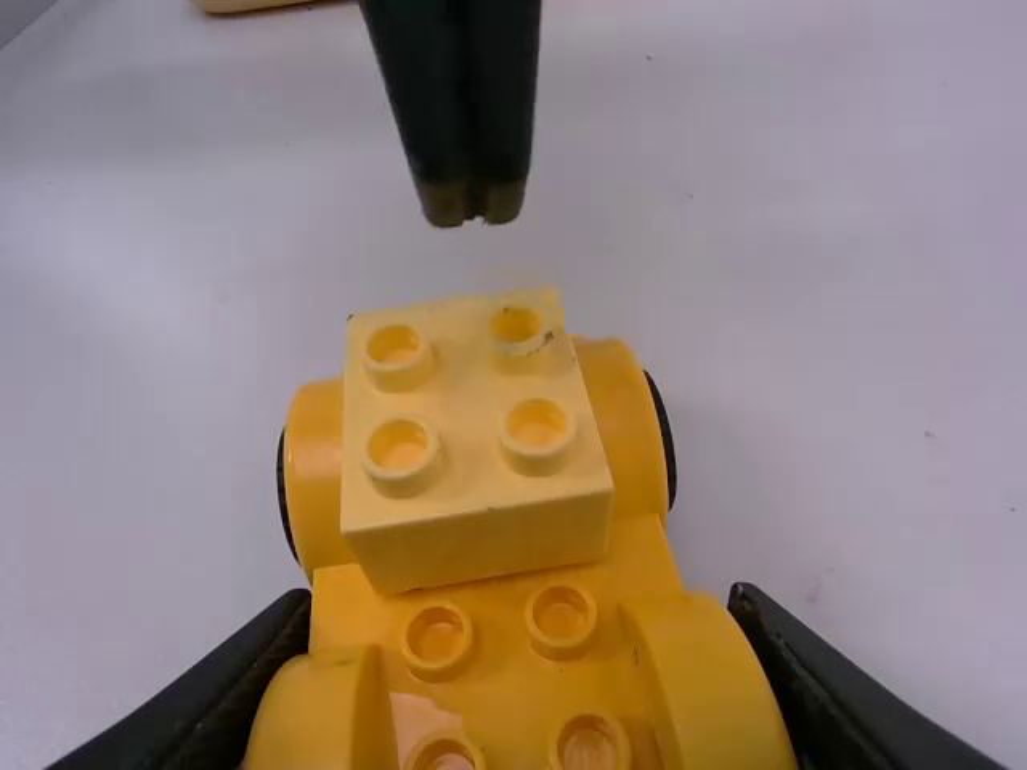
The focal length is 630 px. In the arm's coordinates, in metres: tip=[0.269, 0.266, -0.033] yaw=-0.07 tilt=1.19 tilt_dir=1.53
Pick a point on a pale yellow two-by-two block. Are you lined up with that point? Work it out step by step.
Pale yellow two-by-two block: pixel (474, 451)
Going straight down, the gripper lands at: (520, 623)
Error right in the image ≈ -0.003 m
Error up in the image ≈ 0.011 m
Image right, in the arm's axes = (cos(yaw), sin(yaw)) = (cos(-0.07), sin(-0.07)) = (0.998, -0.070)
Image up, in the arm's axes = (-sin(yaw), cos(yaw)) = (0.070, 0.998)
Move = error right × image right + error up × image up = -0.003 × (0.998, -0.070) + 0.011 × (0.070, 0.998) = (-0.002, 0.011) m
Target = tip + move = (0.269, 0.266) + (-0.002, 0.011) = (0.267, 0.277) m
Length of the move = √((-0.002)² + 0.011²) = 0.011 m
Lined up (within 0.02 m)? 0.011 < 0.02, so yes
